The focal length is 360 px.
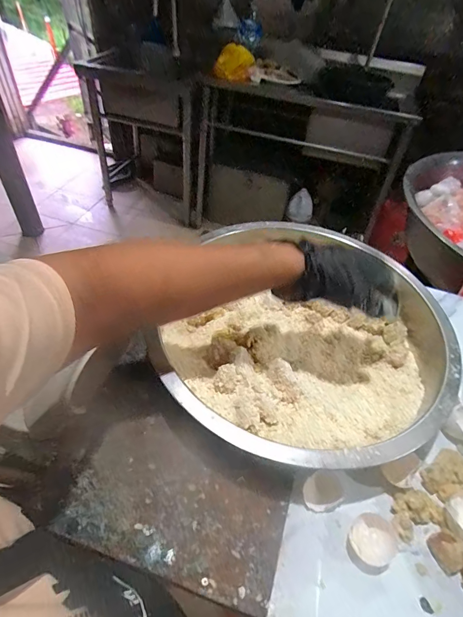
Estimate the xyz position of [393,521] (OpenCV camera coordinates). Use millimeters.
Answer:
(162, 213, 356)

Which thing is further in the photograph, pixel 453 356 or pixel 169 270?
pixel 453 356

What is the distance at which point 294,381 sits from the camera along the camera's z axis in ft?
1.28

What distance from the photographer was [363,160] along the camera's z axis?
193.7cm

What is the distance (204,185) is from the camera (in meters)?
2.33

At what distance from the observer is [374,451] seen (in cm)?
33.2

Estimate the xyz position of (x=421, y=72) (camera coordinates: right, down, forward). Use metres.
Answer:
(0.984, -1.227, 1.845)

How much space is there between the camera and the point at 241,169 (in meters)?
2.15

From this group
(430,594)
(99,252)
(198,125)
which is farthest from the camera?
(198,125)

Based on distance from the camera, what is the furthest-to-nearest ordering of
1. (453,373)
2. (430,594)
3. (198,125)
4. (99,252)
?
(198,125)
(453,373)
(430,594)
(99,252)

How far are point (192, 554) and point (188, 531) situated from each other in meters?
0.02

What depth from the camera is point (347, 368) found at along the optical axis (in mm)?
480

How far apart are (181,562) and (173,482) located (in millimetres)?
70

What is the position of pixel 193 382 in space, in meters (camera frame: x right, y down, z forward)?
(-0.042, 0.080, 0.389)

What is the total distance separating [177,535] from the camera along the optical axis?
34.0 cm

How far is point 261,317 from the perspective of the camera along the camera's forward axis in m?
0.49

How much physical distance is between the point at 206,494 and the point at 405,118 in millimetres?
1865

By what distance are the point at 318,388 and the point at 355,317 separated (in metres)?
0.16

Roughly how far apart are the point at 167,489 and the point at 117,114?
7.063 feet

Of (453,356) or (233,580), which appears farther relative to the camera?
(453,356)

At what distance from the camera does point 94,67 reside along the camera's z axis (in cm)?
188.6

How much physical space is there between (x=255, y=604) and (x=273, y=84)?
2.13 metres
